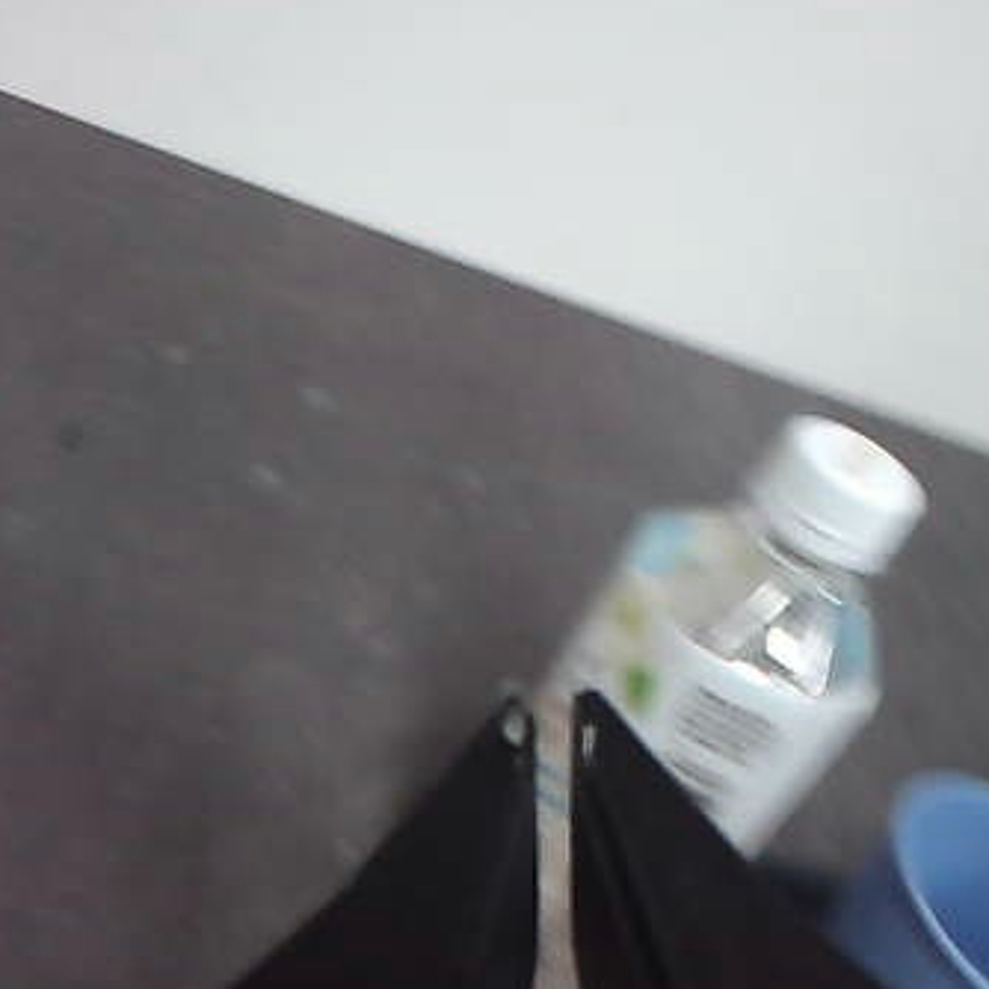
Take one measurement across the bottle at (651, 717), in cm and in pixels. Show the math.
Physical span ≈ 6.1 cm
Edges: (558, 664), (796, 802)
Span in pixels = √((796 - 558)² + (802 - 664)²) = 275 px
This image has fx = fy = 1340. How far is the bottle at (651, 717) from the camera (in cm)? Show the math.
Distance from the camera = focal length × physical span / span in pixels = 1340 × 6.1 / 275 = 29.7 cm
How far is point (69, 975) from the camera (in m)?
0.345
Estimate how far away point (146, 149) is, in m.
0.723
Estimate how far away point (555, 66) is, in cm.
71.0
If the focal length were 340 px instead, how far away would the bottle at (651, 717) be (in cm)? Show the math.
Distance from the camera = focal length × physical span / span in pixels = 340 × 6.1 / 275 = 7.5 cm
